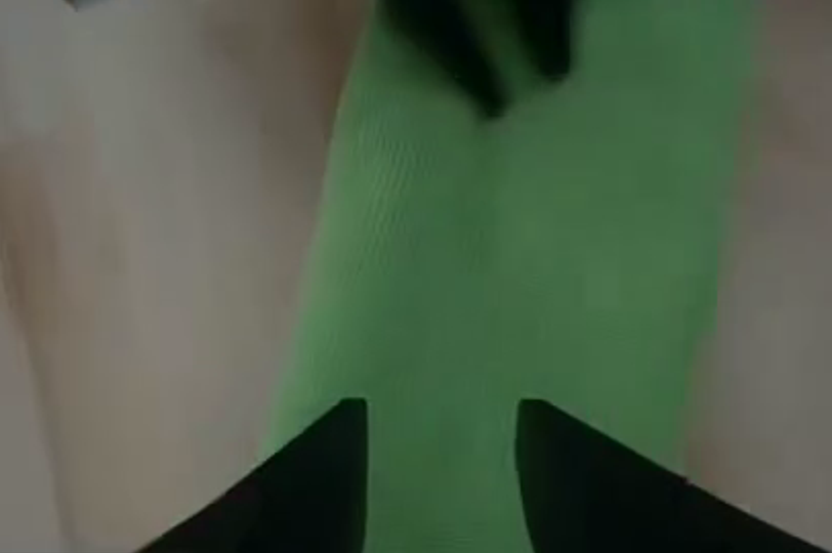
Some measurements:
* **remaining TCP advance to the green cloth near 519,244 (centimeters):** 9.8
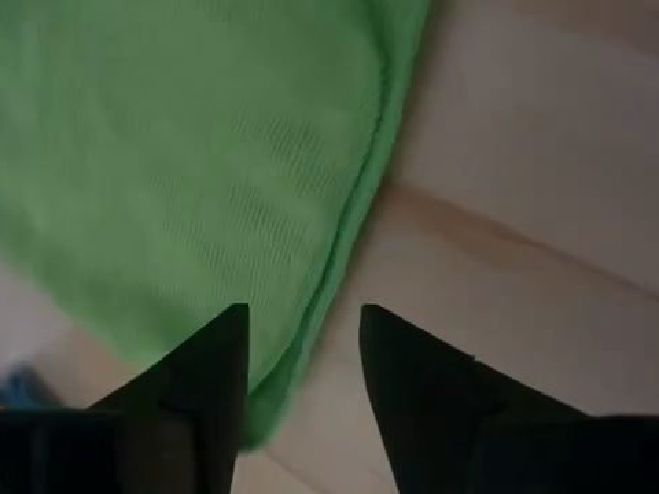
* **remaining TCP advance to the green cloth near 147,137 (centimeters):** 8.2
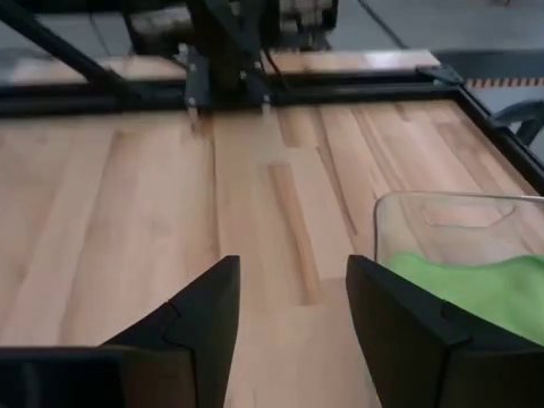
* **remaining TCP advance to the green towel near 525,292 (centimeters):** 13.7
